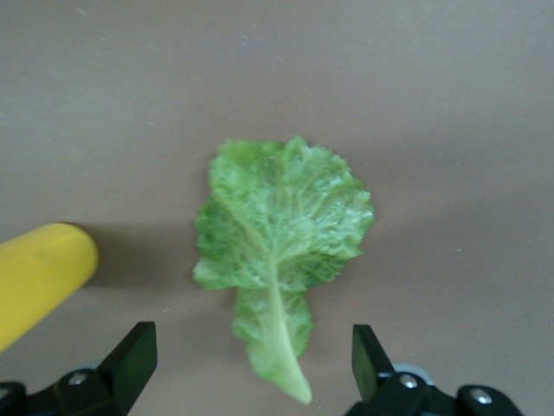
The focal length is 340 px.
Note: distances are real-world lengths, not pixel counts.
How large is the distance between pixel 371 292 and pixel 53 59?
10.28 inches

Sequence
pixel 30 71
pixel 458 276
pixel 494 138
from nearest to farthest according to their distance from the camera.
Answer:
1. pixel 30 71
2. pixel 494 138
3. pixel 458 276

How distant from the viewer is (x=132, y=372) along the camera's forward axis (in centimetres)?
12.6

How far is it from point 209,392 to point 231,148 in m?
0.190

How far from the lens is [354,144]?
223mm

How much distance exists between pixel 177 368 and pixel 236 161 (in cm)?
16.7

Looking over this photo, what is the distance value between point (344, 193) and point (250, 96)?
0.287ft

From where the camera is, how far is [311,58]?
0.210 metres

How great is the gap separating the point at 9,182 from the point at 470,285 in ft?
1.088

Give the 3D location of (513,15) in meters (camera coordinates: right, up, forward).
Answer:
(0.148, 0.122, 0.210)

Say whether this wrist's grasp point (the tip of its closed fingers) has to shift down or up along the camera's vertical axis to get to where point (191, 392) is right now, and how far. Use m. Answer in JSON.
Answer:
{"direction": "down", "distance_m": 0.083}

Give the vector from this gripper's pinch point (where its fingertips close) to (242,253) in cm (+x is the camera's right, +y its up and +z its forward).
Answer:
(-1.3, 3.1, 5.5)

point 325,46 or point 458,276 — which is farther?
point 458,276

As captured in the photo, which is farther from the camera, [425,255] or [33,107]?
[425,255]

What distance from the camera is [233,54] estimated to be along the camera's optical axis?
207mm

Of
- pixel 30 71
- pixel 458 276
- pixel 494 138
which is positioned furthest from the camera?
pixel 458 276

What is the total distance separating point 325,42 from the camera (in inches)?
8.19

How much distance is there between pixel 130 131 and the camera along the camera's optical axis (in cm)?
21.4

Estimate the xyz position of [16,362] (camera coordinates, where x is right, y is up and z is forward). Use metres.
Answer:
(-0.196, -0.114, 0.248)

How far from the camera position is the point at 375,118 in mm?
220

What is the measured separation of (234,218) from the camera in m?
0.215

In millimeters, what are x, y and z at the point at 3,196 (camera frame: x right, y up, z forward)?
(-182, 9, 220)

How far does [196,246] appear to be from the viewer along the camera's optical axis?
0.234 meters

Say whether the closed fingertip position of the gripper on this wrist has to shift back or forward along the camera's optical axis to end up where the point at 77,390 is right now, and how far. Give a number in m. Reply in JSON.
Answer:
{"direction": "back", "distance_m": 0.064}

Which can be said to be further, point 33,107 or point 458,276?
point 458,276

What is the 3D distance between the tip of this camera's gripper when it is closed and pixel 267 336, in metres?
0.061

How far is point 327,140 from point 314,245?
0.228 feet
